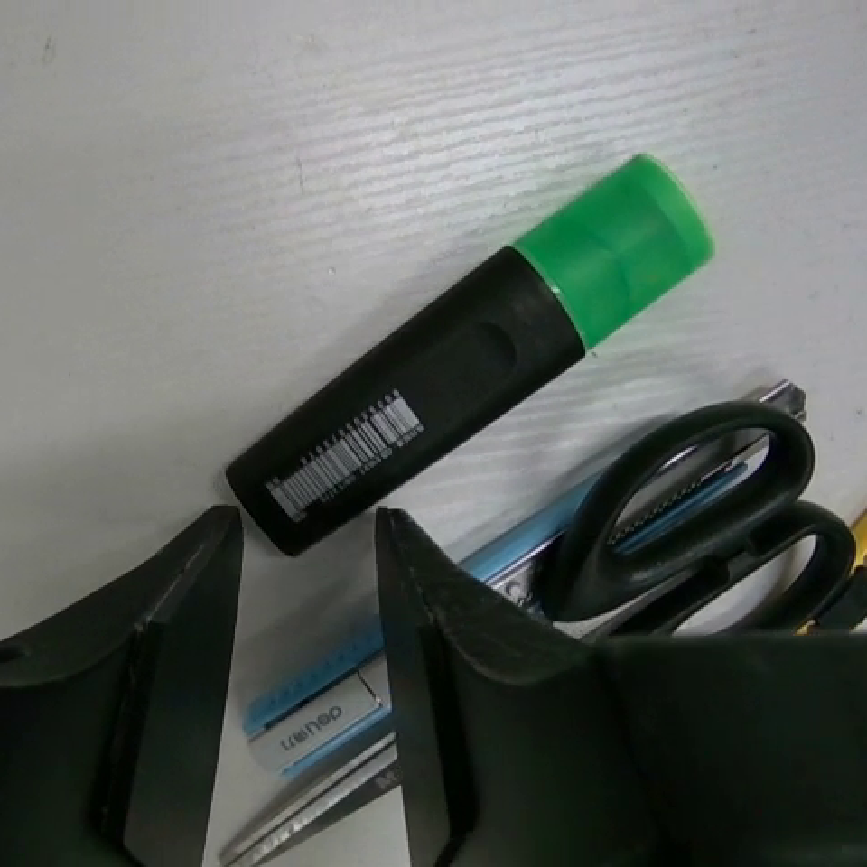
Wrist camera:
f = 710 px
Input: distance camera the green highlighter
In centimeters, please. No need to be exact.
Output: The green highlighter sits 13 cm from the camera.
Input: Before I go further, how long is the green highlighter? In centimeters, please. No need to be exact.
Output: The physical length of the green highlighter comes to roughly 10 cm.
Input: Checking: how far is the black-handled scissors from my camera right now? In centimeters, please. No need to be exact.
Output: Relative to the camera, the black-handled scissors sits at a depth of 14 cm.
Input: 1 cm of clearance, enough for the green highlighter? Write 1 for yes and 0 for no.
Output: 0
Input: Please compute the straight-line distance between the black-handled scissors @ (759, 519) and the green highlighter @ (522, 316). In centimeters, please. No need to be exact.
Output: Measured in 3D, the distance from the black-handled scissors @ (759, 519) to the green highlighter @ (522, 316) is 6 cm.
